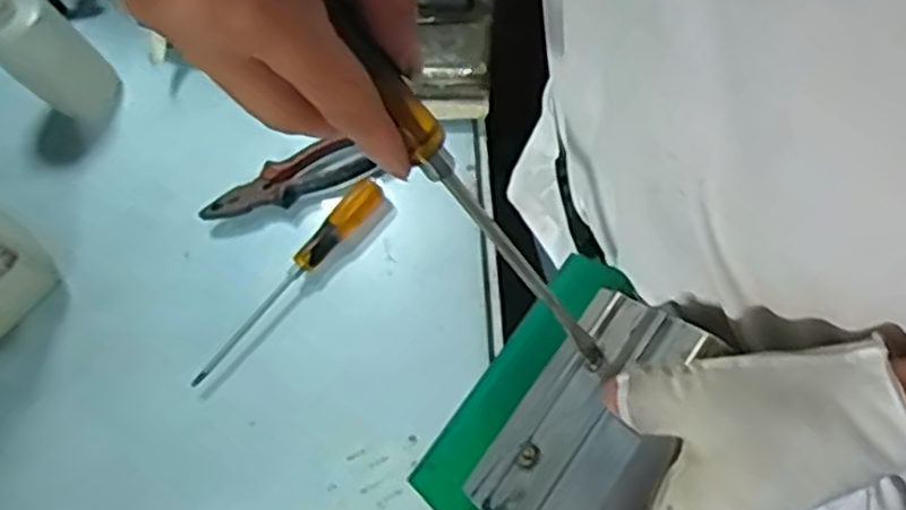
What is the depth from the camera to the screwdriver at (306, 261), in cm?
74.5
